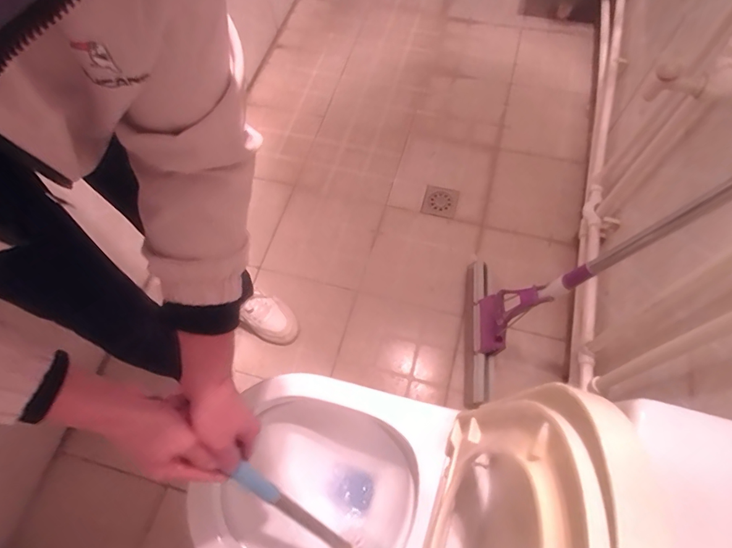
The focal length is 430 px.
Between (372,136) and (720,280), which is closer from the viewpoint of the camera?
(720,280)

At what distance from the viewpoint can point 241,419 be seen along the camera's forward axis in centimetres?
45.6

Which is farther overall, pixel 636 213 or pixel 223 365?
pixel 636 213

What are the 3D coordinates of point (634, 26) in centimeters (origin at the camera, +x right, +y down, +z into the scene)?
(79.1, -72.8, 125.2)

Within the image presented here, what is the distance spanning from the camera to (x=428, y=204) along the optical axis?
4.340 ft

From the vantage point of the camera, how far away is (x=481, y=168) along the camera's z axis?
1359 millimetres

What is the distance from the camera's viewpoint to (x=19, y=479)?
39.03 inches

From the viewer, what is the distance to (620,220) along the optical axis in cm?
104.8

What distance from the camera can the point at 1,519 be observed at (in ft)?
3.108

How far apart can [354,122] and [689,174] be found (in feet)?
3.264

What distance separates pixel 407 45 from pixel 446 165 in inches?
22.88

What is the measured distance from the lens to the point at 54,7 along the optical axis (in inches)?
6.91

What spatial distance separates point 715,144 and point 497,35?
3.403 ft

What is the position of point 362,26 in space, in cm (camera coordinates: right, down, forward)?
(-0.9, -96.2, 169.4)

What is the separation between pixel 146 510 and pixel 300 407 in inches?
23.61

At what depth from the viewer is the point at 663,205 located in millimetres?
912

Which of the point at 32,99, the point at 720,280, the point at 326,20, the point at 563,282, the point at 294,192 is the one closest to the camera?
the point at 32,99

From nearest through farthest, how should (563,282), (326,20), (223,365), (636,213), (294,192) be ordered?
1. (223,365)
2. (563,282)
3. (636,213)
4. (294,192)
5. (326,20)

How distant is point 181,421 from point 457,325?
2.745 ft

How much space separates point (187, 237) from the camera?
1.275 ft

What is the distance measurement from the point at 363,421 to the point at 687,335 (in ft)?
1.820

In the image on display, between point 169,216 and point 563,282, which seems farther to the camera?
point 563,282

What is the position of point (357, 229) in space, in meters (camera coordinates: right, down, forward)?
(-0.024, -0.135, 1.302)
